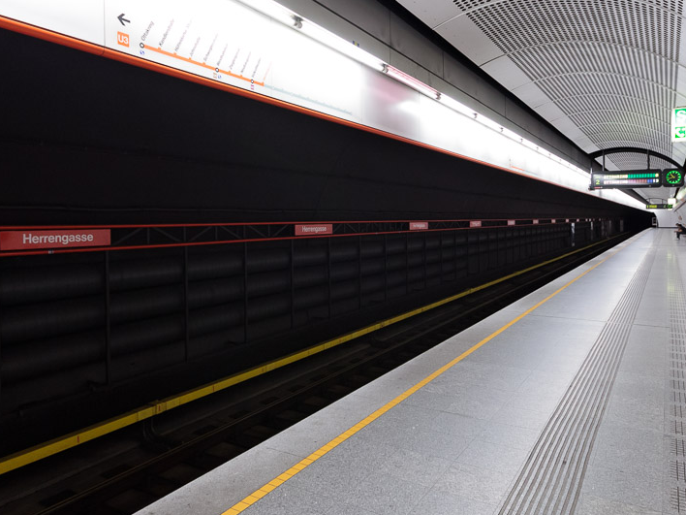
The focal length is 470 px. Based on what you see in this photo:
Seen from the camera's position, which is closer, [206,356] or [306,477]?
[306,477]

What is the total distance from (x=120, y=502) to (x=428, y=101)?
5.55m

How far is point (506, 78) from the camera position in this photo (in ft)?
25.2

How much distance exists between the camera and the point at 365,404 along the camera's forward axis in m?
4.37

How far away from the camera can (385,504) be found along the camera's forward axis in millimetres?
2832

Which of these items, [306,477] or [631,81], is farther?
[631,81]

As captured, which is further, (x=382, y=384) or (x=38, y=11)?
(x=382, y=384)

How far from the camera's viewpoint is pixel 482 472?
312cm

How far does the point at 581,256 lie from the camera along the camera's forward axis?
909 inches

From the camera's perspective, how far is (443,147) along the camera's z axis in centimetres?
676

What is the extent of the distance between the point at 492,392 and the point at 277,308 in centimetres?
316

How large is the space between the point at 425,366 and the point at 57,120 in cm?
419

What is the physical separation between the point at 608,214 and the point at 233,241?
3360cm

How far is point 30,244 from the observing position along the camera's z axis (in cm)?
381

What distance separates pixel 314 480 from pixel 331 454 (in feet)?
1.17

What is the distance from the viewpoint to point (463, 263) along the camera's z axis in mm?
12153

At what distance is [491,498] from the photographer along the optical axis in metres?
2.82

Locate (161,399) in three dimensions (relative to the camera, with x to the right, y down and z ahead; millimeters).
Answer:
(-1834, 1441, 5080)

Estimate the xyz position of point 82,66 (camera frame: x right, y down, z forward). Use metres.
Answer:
(-1.51, -1.12, 2.86)

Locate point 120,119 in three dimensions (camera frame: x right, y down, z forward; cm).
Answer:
(-155, -98, 345)

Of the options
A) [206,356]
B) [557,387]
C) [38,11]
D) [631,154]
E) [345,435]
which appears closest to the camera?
[38,11]

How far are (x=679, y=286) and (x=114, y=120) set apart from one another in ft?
40.5

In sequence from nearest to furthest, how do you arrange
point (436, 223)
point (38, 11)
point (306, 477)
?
point (38, 11)
point (306, 477)
point (436, 223)
